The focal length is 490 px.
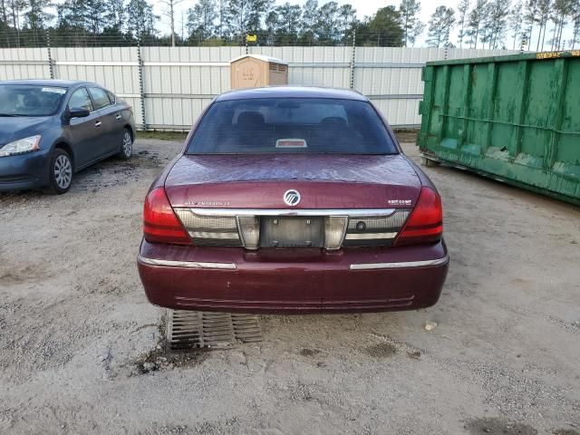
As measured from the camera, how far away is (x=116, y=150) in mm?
8867

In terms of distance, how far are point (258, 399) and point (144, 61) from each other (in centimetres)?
1360

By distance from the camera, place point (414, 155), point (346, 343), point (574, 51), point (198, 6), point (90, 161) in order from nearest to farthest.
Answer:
point (346, 343) < point (574, 51) < point (90, 161) < point (414, 155) < point (198, 6)

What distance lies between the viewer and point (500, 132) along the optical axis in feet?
23.6

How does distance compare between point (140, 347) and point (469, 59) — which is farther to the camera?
point (469, 59)

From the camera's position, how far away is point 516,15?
5359 centimetres

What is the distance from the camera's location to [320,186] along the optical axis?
257cm

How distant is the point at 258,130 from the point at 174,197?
1016 millimetres

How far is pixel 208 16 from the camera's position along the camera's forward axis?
56.0m

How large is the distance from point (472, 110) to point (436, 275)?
595cm

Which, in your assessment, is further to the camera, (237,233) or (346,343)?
(346,343)

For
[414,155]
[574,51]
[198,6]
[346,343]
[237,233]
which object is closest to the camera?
[237,233]

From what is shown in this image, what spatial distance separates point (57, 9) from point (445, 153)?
161 feet

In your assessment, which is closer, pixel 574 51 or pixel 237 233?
pixel 237 233

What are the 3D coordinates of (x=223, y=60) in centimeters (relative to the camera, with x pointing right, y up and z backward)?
(-191, 451, -1417)

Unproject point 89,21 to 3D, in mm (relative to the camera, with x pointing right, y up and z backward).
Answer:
(-18488, 18071, -45531)

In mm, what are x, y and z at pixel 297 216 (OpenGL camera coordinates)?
(39, 7, -2529)

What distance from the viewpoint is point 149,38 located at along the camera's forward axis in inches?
659

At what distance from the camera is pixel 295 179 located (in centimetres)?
261

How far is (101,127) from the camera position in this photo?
8.00m

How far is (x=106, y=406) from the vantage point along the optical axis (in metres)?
2.45

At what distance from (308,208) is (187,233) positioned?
0.66 metres

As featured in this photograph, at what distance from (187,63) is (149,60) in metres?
1.10
